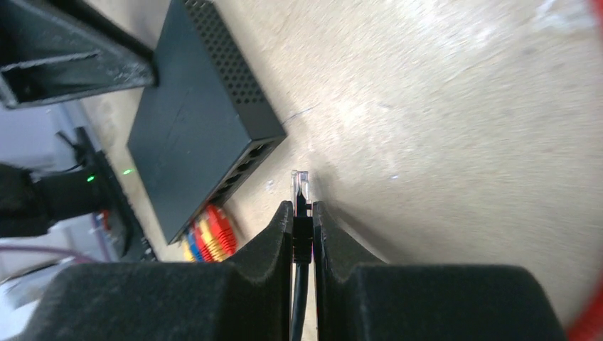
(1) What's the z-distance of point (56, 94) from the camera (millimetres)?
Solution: 192
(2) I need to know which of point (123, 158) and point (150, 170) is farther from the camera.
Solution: point (123, 158)
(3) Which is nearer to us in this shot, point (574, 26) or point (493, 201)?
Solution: point (574, 26)
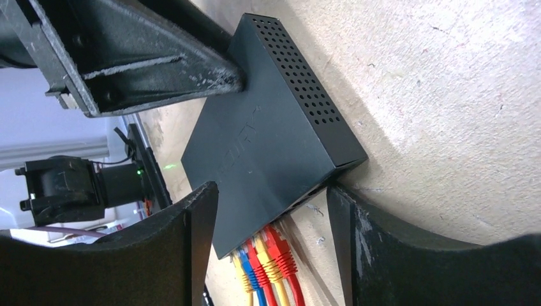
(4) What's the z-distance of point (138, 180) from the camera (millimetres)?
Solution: 422
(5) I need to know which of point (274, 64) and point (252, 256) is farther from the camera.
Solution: point (252, 256)
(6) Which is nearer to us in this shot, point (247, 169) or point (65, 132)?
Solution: point (247, 169)
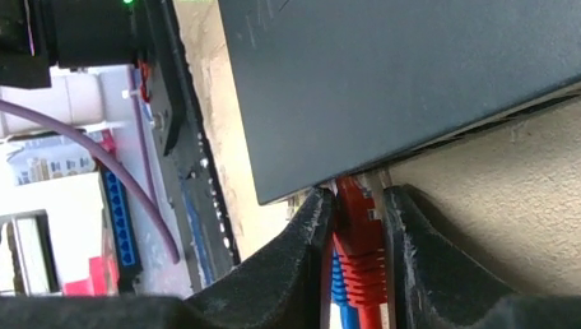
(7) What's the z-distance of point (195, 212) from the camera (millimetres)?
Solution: 390
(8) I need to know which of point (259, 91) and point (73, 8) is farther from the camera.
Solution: point (73, 8)
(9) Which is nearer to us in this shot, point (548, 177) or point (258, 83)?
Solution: point (548, 177)
